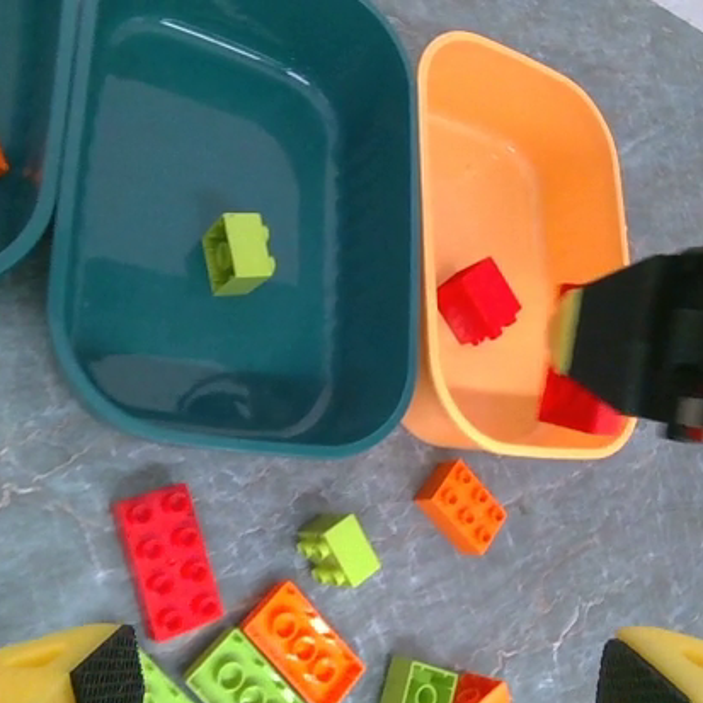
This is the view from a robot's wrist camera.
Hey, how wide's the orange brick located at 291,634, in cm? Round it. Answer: 3
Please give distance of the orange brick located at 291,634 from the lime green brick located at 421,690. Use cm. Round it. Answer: 8
